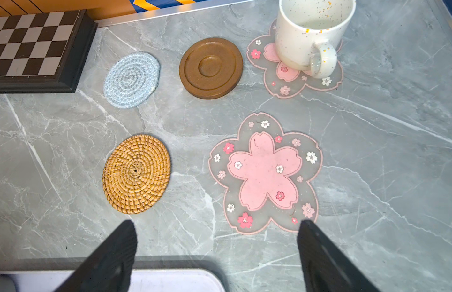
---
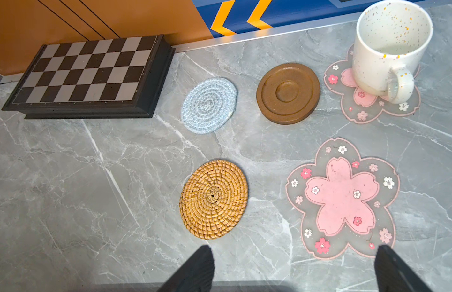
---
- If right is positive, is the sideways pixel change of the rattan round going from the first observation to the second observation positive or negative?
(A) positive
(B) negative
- (A) positive
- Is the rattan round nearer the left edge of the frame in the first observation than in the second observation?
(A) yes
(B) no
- (A) yes
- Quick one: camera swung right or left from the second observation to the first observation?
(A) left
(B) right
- (B) right
